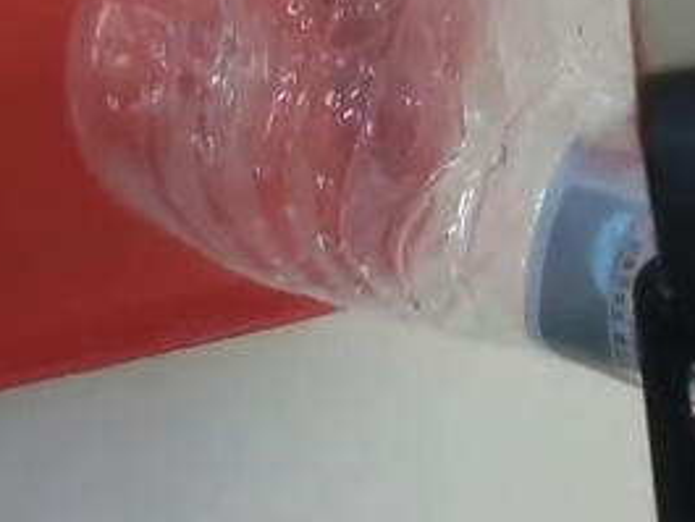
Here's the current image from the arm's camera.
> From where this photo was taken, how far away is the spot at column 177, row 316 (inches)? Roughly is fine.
17 inches
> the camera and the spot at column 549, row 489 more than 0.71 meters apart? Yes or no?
no
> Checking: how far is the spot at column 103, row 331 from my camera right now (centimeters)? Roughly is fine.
42 centimeters
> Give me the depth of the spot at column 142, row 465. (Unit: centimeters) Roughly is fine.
45 centimeters
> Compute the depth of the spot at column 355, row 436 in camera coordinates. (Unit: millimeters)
465 millimeters
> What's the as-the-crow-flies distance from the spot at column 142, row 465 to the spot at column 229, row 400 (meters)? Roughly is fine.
0.03 meters
